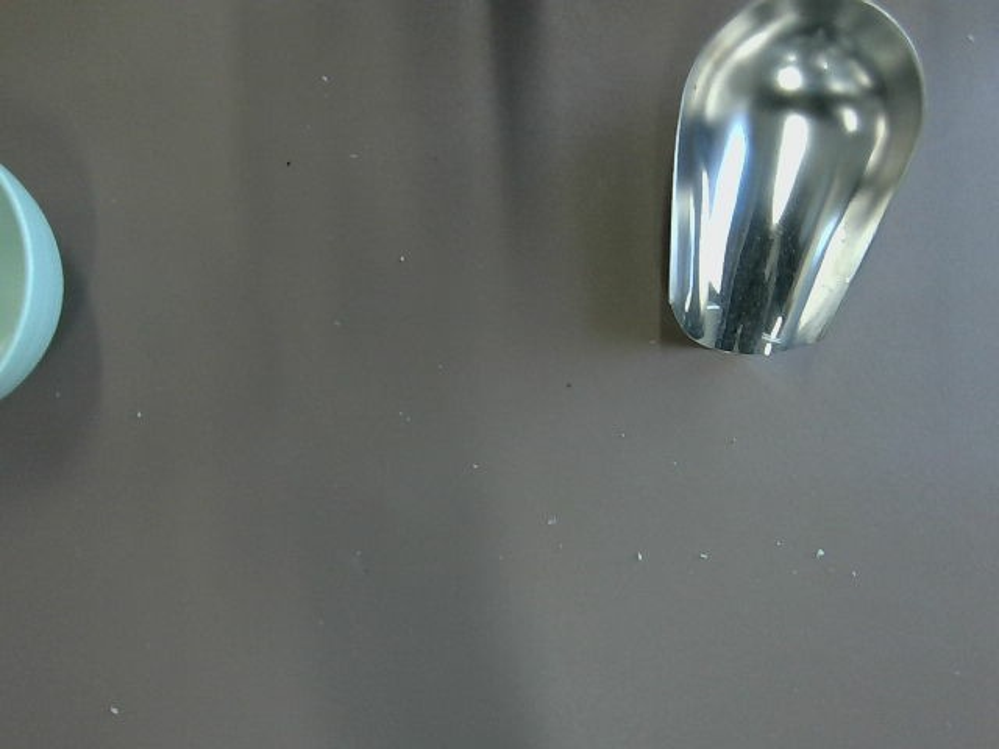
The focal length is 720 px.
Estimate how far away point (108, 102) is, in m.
0.347
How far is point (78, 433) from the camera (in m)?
0.343
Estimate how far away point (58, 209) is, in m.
0.347
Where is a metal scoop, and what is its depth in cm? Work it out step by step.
Pixel: (803, 97)
Endpoints: (674, 167), (899, 183)
Size in the image = √((899 - 674)² + (183 - 167)²) = 226 px
Real size ≈ 9.3 cm
Distance from the camera = focal length · real size / size in the image = 720 · 9.3 / 226 = 29.6 cm
